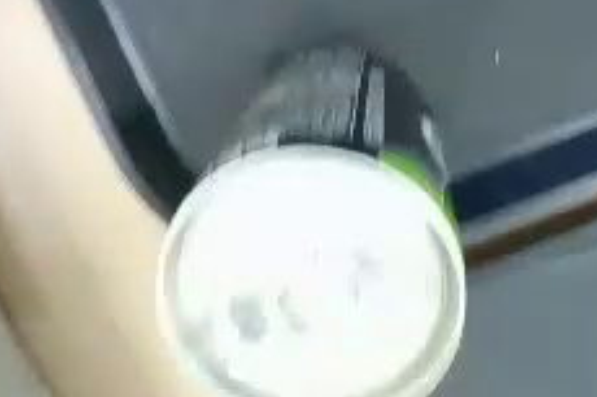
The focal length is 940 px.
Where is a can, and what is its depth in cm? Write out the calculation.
Location: (310, 263)
Edges: (211, 165), (459, 335)
Span in the image = √((459 − 211)² + (335 − 165)²) = 301 px
Physical span ≈ 5.0 cm
Depth = focal length × physical span / span in the image = 940 × 5.0 / 301 = 15.6 cm
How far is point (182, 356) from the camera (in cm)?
15.8
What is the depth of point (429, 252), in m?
0.150
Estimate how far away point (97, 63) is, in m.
0.253
